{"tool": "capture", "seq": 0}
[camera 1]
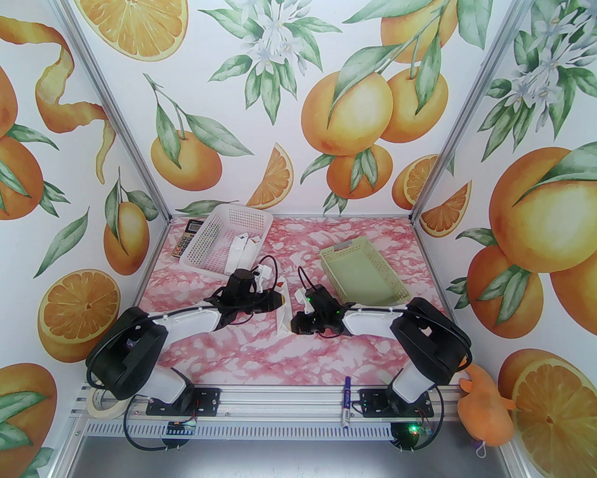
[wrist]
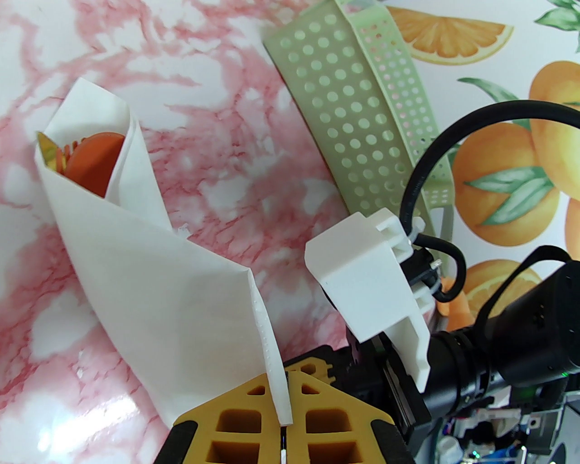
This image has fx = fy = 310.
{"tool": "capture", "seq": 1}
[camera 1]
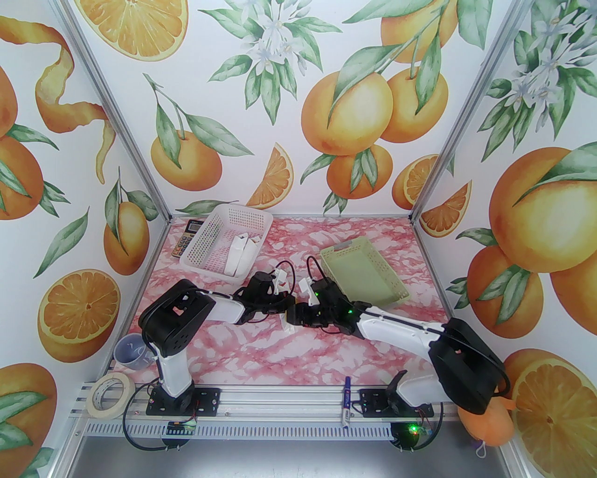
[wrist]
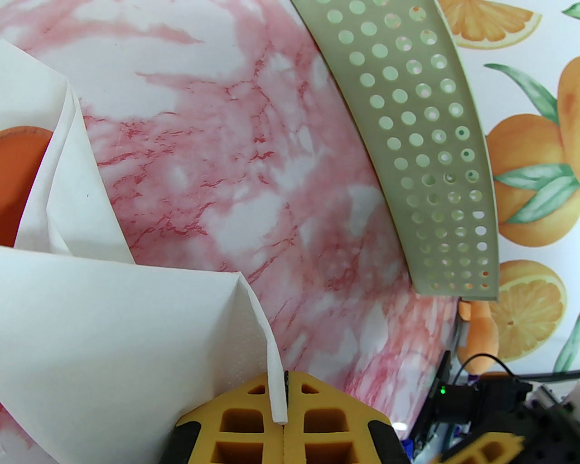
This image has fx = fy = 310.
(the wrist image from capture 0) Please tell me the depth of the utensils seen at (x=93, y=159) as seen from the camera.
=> 10.4 centimetres
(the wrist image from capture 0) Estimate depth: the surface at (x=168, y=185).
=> 15.6 centimetres
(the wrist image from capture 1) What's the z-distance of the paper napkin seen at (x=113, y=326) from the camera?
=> 5.0 centimetres
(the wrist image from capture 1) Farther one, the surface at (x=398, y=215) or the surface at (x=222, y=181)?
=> The surface at (x=398, y=215)
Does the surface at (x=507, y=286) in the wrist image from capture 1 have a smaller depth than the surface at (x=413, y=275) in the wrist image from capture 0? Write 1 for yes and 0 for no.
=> 0
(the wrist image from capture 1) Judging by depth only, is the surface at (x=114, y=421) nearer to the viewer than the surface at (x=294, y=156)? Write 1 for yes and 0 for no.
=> 1
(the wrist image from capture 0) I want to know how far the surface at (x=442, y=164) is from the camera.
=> 39.7 centimetres
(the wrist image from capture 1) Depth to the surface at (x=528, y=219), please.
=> 45.6 centimetres
